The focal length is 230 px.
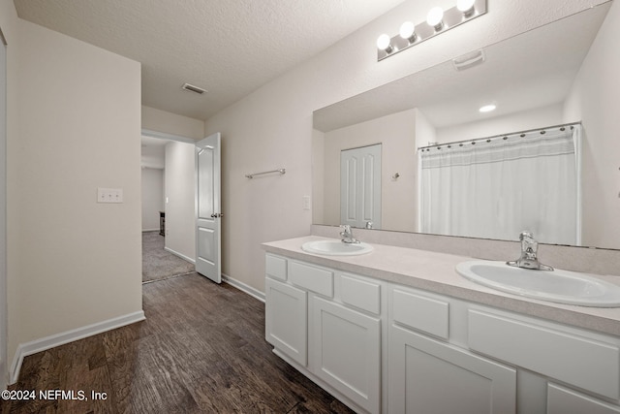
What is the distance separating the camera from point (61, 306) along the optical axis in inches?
71.1

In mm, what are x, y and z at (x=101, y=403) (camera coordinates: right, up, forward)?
(-1118, -1053, 1257)

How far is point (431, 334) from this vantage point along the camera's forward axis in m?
0.89

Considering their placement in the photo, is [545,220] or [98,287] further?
[98,287]

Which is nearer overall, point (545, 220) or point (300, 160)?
point (545, 220)

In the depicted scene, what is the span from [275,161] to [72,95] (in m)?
1.67

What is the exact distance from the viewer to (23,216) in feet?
5.41

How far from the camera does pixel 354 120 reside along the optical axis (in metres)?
1.72

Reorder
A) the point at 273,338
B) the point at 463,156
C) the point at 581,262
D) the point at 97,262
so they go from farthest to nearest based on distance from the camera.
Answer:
the point at 97,262 → the point at 273,338 → the point at 463,156 → the point at 581,262

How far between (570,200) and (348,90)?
1.41 metres

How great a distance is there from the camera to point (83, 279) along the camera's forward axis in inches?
74.7

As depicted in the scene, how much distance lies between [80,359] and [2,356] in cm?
42

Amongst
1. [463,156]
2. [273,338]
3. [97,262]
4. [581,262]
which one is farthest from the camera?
[97,262]

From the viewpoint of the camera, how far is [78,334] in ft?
6.12

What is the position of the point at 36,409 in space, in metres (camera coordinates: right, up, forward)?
(-1.42, -1.05, 1.22)

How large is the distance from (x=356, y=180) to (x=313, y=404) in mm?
1362

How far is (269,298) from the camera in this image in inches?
63.9

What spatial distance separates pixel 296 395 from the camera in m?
1.31

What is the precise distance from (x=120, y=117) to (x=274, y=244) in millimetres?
1814

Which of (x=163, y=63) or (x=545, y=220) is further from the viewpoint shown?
(x=163, y=63)

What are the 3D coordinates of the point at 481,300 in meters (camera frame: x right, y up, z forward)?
(0.57, -0.31, 0.78)

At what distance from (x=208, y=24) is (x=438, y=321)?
227 centimetres

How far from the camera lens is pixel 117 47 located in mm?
1957
